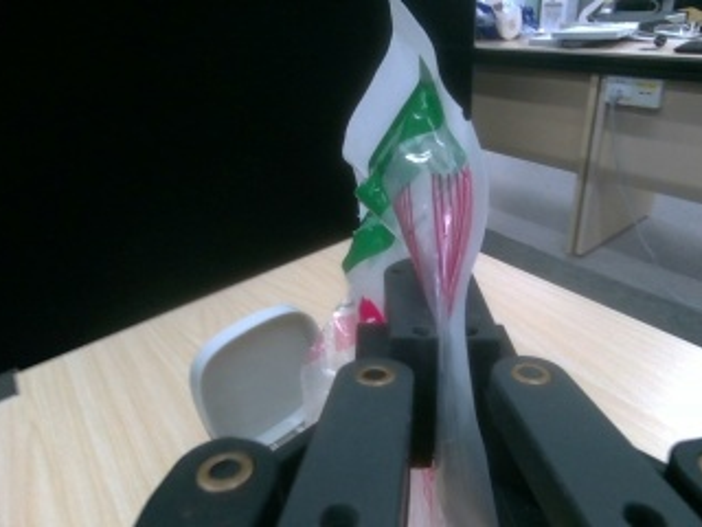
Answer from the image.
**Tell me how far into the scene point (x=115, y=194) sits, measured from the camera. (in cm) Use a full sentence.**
The distance between the lens and point (x=115, y=194) is 71.7 centimetres.

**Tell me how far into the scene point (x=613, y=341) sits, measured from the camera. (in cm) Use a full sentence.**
The distance between the lens and point (x=613, y=341) is 47.2 centimetres.

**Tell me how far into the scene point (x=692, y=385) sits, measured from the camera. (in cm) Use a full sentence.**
The distance between the lens and point (x=692, y=385) is 41.1 centimetres.

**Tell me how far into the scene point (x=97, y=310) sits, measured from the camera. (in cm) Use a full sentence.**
The distance between the lens and point (x=97, y=310) is 75.1 centimetres.

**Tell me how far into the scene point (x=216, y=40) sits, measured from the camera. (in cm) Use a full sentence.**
The distance between the lens and point (x=216, y=40) is 72.4 centimetres.

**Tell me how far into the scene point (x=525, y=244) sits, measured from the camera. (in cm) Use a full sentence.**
The distance between the lens and point (x=525, y=244) is 205.0 centimetres.

